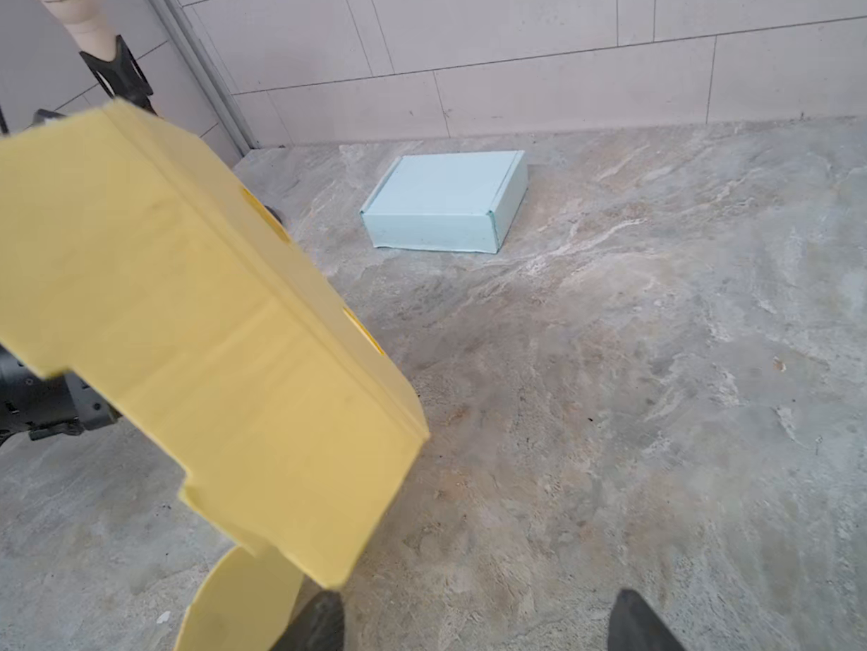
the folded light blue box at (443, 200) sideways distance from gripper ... left by 18 mm
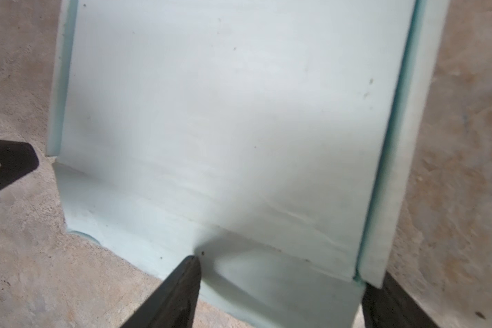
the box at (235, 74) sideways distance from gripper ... left by 13 mm
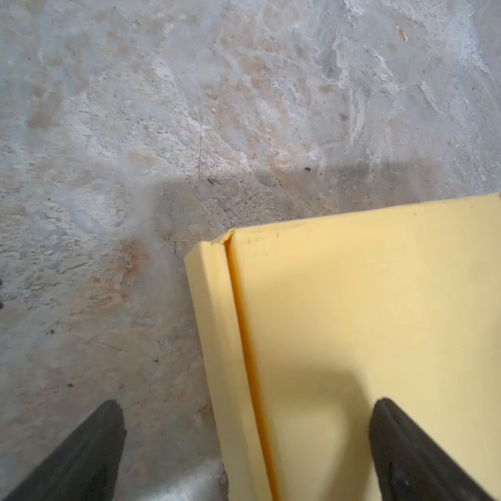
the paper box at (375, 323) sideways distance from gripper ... right by 44 mm
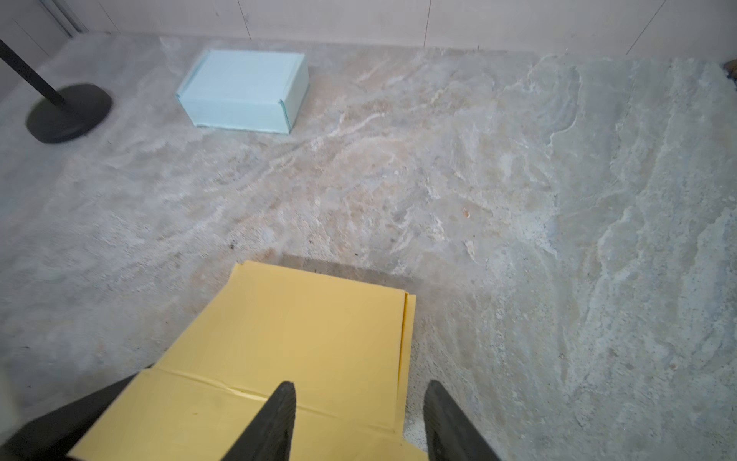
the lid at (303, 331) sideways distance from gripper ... left by 35 mm
